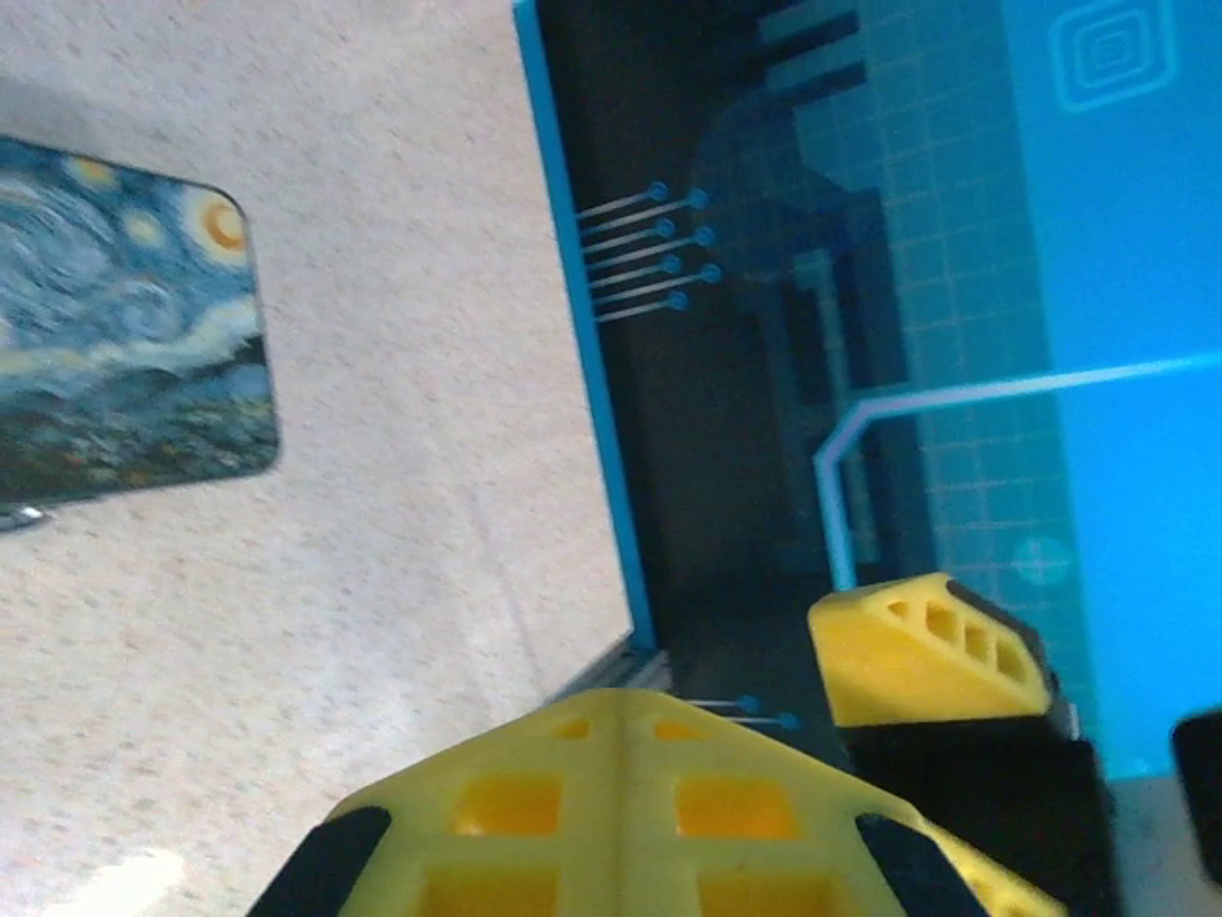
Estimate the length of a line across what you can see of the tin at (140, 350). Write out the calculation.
True size: about 12.9 cm
Endpoints: (140, 169), (140, 490)
Apparent size = 490 - 169 = 321 px
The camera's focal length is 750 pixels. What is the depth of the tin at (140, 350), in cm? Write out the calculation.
Depth = focal length * true size / apparent size = 750 * 12.9 / 321 = 30.1 cm
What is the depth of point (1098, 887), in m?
0.170
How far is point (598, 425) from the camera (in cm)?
77.1
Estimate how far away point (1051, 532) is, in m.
0.632
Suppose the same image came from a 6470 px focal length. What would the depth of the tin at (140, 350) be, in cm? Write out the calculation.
Depth = focal length * true size / apparent size = 6470 * 12.9 / 321 = 260.0 cm
